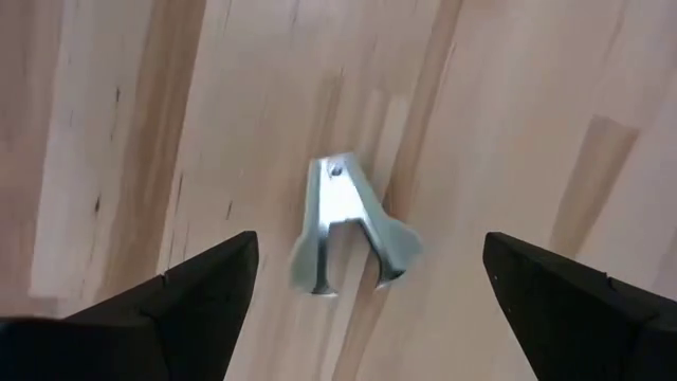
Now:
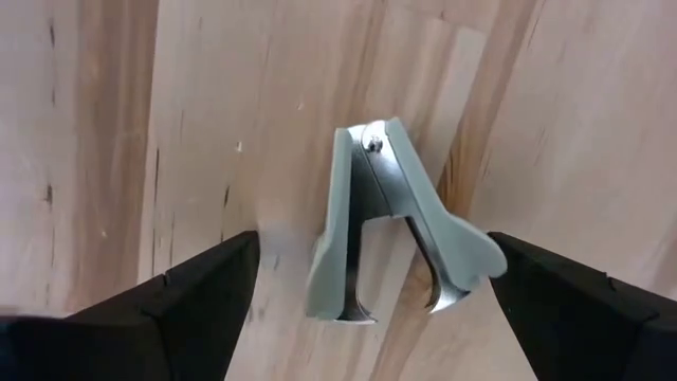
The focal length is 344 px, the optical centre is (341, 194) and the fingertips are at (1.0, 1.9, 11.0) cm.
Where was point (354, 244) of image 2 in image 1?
[323, 241]
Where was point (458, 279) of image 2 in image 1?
[396, 263]
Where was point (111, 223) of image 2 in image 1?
[140, 231]
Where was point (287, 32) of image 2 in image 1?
[278, 95]
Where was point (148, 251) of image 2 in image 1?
[166, 253]
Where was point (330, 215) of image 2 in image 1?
[305, 220]
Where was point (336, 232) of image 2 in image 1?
[310, 229]
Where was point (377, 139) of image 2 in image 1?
[338, 166]
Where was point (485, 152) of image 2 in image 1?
[414, 181]
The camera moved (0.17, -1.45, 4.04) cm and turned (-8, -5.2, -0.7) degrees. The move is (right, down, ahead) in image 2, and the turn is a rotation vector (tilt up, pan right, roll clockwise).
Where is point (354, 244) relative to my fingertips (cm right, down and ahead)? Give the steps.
Match in image 1: (323, 241)
Lens distortion: small
Corrected for the turn = (323, 241) rotated by (8, 5.2, 0.7) degrees = (354, 193)
Shift in y = 193 − 244 = -51 px
Pixels from centre = 193 − 194 = -1 px
Depth = (focal length × move down − pixels from centre × move ahead) ÷ shift = (344 × (-1.45) − (-1) × 4.04) ÷ (-51) = (-498.8 − (-4.04)) ÷ (-51) = -494.76 ÷ (-51) = 9.7 cm
Right of the camera = (x − centre x) × depth ÷ focal length = (354 − 341) × 9.7 ÷ 344 = 0.4 cm
Down from the camera = (y − centre y) × depth ÷ focal length = (244 − 194) × 9.7 ÷ 344 = 1.4 cm
Offset = (right, down, depth) − fingertips = (0.4, 1.4, 9.7) − (1.0, 1.9, 11.0) = (-0.6, -0.5, -1.3) cm
Between the fingers? yes
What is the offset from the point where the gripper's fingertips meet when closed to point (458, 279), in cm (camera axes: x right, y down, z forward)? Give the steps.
Match in image 1: (396, 263)
Lens distortion: small
Corrected for the turn = (396, 263) rotated by (8, 5.2, 0.7) degrees = (427, 216)
Shift in y = 216 − 279 = -63 px
Pixels from centre = 216 − 194 = 22 px
Depth = (focal length × move down − pixels from centre × move ahead) ÷ shift = (344 × (-1.45) − 22 × 4.04) ÷ (-63) = (-498.8 − 88.88) ÷ (-63) = -587.68 ÷ (-63) = 9.3 cm
Right of the camera = (x − centre x) × depth ÷ focal length = (458 − 341) × 9.3 ÷ 344 = 3.2 cm
Down from the camera = (y − centre y) × depth ÷ focal length = (279 − 194) × 9.3 ÷ 344 = 2.3 cm
Offset = (right, down, depth) − fingertips = (3.2, 2.3, 9.3) − (1.0, 1.9, 11.0) = (2.2, 0.4, -1.7) cm
Between the fingers? maybe
